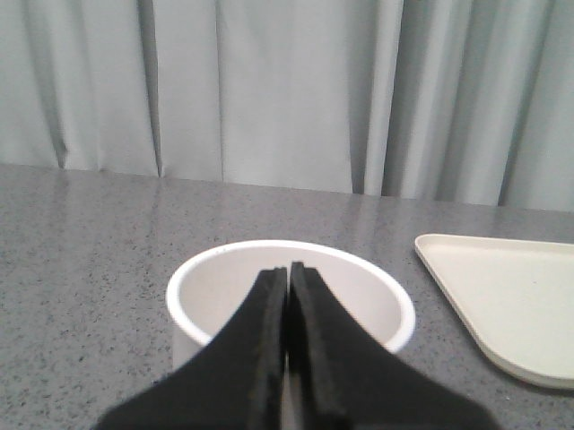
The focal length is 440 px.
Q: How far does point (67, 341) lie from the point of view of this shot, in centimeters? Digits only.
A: 26.8
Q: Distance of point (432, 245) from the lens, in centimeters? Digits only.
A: 45.5
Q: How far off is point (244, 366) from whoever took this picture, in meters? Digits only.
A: 0.067
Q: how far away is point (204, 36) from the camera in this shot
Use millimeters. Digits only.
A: 567
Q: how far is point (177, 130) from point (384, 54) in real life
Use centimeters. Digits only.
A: 29.8
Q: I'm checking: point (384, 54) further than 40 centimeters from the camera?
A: Yes
